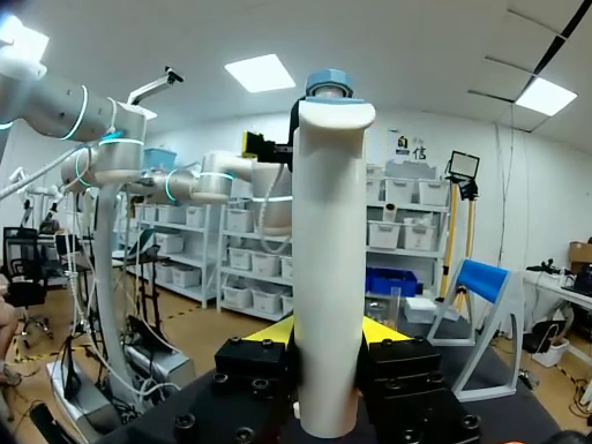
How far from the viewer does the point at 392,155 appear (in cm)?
257.5

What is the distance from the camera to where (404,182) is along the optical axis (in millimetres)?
2063

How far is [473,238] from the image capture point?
218.2 cm

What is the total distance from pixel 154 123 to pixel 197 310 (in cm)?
331.6

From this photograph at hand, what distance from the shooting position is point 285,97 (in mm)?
2761

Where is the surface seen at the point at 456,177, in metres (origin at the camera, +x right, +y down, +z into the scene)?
(1.334, -0.397, 1.706)

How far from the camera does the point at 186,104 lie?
2.996m

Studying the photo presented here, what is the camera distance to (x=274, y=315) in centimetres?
245.4

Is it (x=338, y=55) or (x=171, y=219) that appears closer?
(x=338, y=55)

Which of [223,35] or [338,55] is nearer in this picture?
[223,35]

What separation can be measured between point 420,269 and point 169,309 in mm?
2938

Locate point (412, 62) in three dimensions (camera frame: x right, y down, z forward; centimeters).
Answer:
(99.0, -146.5, 167.0)

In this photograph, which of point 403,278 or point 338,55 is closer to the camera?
point 338,55

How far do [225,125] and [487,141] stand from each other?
12.020 ft

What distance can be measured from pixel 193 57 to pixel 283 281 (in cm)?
249.1

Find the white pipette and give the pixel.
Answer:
[331,271]

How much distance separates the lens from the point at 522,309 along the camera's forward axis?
0.880ft

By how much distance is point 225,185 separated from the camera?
0.828 meters
